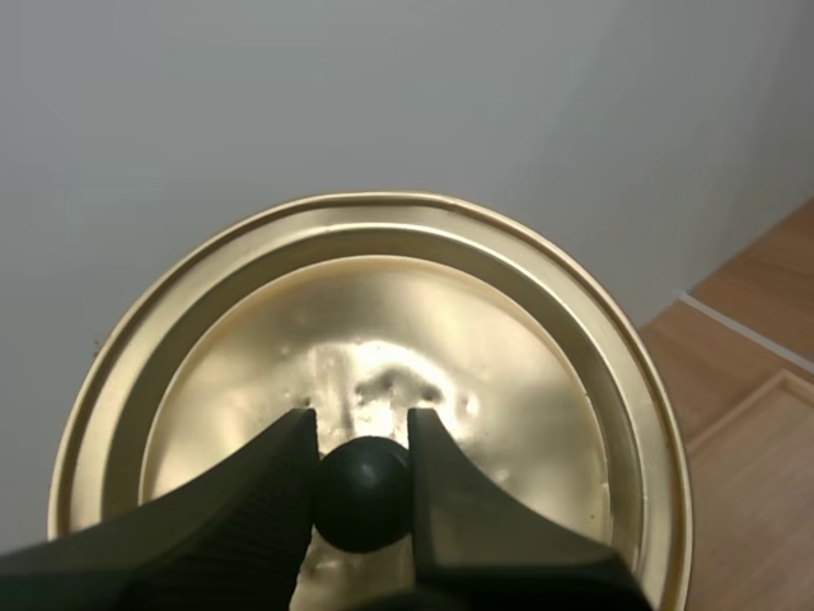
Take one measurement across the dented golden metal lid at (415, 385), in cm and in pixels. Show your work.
Actual span ≈ 15.8 cm
Edge pixels: (103, 349), (672, 415)
Span in pixels = sqrt((672 - 103)^2 + (415 - 349)^2) = 573 px
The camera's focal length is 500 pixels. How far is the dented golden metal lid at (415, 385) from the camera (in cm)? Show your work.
Depth = focal length * actual span / span in pixels = 500 * 15.8 / 573 = 13.8 cm
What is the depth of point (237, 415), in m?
0.14
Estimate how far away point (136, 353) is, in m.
0.14
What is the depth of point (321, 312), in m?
0.15
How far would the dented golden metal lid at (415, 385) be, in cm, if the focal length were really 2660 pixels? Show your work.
Depth = focal length * actual span / span in pixels = 2660 * 15.8 / 573 = 73.3 cm
